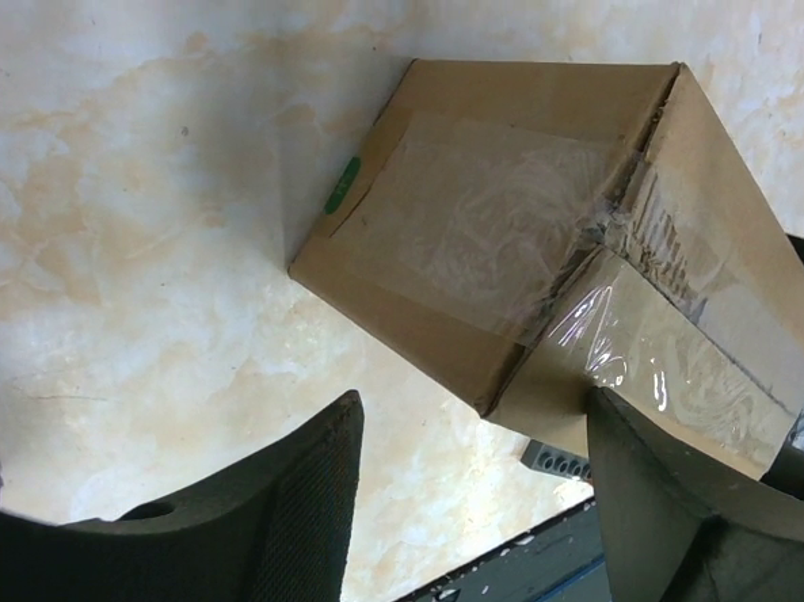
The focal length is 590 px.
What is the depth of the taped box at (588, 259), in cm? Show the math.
Actual size ≈ 9.2 cm
Edges: (499, 424), (690, 72)
Size in pixels = sqrt((690 - 499)^2 + (424 - 72)^2) = 400 px
Distance from the camera = focal length * actual size / size in pixels = 590 * 9.2 / 400 = 13.6 cm
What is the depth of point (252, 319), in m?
0.214
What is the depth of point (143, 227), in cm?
18.1
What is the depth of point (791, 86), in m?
0.396
